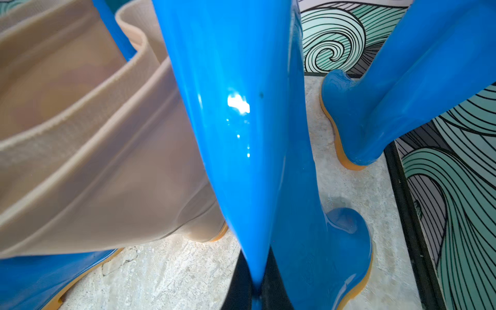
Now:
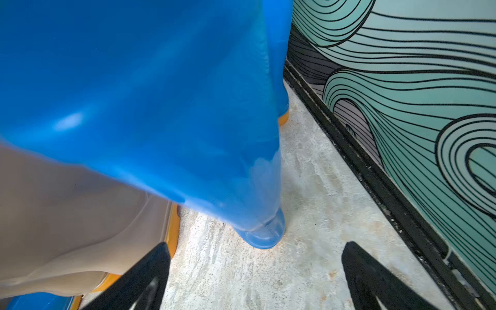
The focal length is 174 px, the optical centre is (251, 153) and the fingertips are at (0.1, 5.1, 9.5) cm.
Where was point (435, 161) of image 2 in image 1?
out of view
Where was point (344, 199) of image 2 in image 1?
[392, 281]
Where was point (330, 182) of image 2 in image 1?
[384, 256]
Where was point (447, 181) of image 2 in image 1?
out of view
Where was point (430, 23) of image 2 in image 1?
out of view
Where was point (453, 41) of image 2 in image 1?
out of view
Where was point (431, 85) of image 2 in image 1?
out of view
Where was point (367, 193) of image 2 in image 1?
[417, 289]
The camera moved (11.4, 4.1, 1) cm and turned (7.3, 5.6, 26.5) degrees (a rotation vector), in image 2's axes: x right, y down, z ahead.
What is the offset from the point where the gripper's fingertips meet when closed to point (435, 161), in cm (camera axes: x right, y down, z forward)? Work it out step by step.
Match in image 1: out of view, so can't triangulate
Estimated depth ≈ 21.9 cm
Right of the camera = (x − centre x) × depth / focal length = (435 − 251) × 21.9 / 174 = 23.2 cm
Down from the camera = (y − centre y) × depth / focal length = (161 − 153) × 21.9 / 174 = 1.0 cm
Offset = (right, down, depth) − fingertips = (23.2, 1.0, 21.9) − (0.1, 5.1, 9.5) = (23.1, -4.1, 12.4) cm
Between the fingers? no
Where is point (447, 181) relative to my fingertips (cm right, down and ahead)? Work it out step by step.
Match in image 1: out of view, so can't triangulate
Estimated depth ≈ 21.4 cm
Right of the camera ≈ 24.2 cm
Down from the camera ≈ 3.2 cm
Offset = (right, down, depth) − fingertips = (24.2, 3.2, 21.4) − (0.1, 5.1, 9.5) = (24.1, -1.9, 11.9) cm
Between the fingers? no
